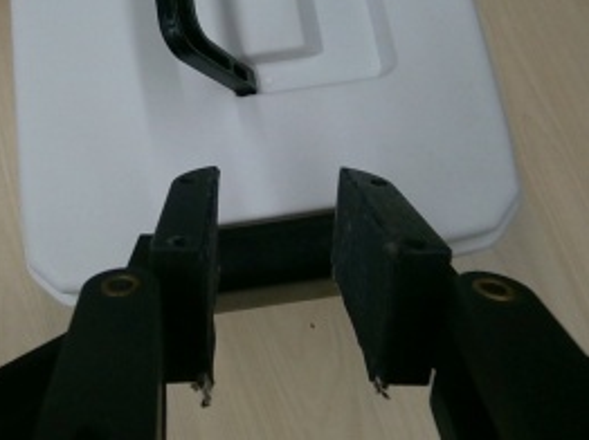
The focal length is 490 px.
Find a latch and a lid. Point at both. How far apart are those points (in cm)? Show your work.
Latch: at (275, 248), depth: about 16.2 cm
Lid: at (113, 70), depth: about 17.4 cm
Gap in the image plane: about 8.4 cm
Depth gap = 17.4 - 16.2 = 1.2 cm
Total distance = sqrt(gap in the image plane^2 + depth gap^2) = sqrt(8.4^2 + 1.2^2) = 8.5 cm
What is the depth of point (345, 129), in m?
0.170
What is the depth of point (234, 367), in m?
0.295
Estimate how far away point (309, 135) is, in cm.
16.9
